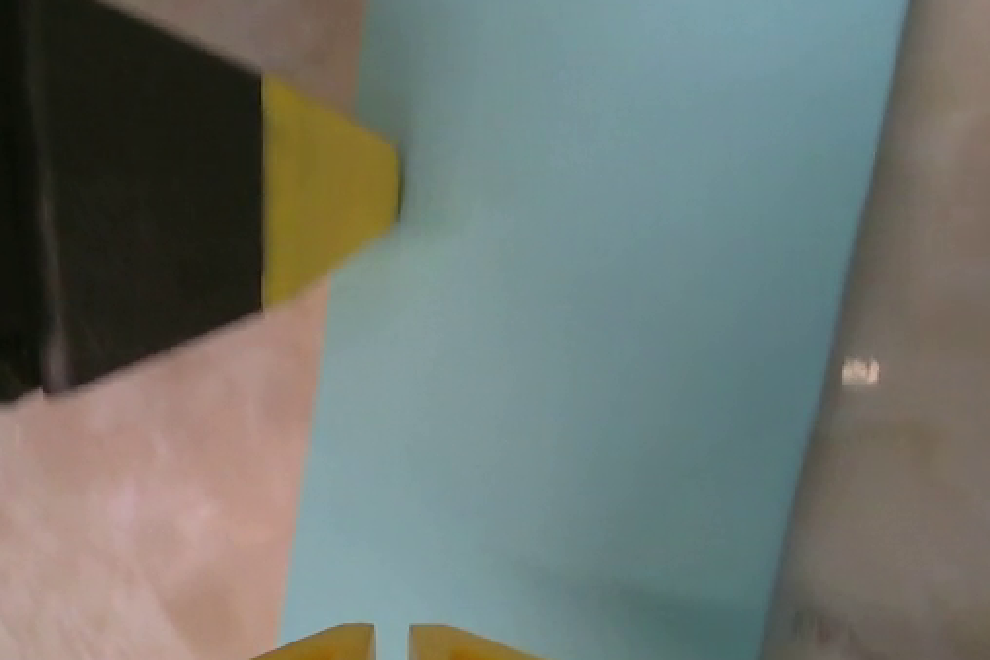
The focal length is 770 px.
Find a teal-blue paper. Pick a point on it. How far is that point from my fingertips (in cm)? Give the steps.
Where the fingertips would meet: at (395, 659), depth ≈ 9.3 cm
Teal-blue paper: at (626, 88), depth ≈ 12.2 cm
Forward = object depth - fingertip depth = 12.2 - 9.3 = 2.9 cm
Right of the fingertips ≈ 3.7 cm
Down from the fingertips ≈ -8.1 cm
Total distance = √(forward² + right² + down²) = √(2.9² + 3.7² + (-8.1)²) = 9.4 cm
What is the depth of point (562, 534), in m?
0.128
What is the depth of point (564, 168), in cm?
12.8
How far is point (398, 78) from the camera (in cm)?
14.8
